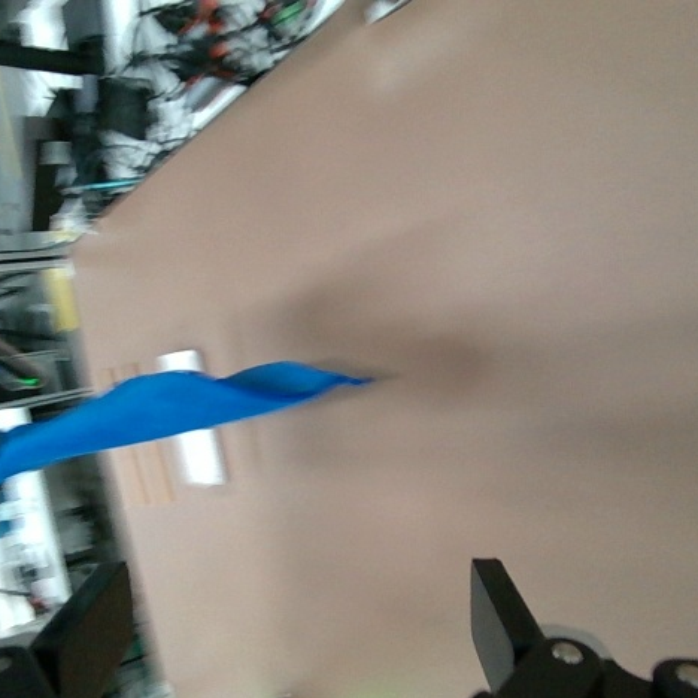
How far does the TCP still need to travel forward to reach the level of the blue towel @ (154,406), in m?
0.361 meters from the fingertips.

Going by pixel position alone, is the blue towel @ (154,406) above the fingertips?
Yes.

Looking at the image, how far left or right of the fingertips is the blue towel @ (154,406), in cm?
About 15.4 centimeters to the left, I think.

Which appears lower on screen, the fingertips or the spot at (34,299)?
In the picture, the fingertips appear lower than the spot at (34,299).

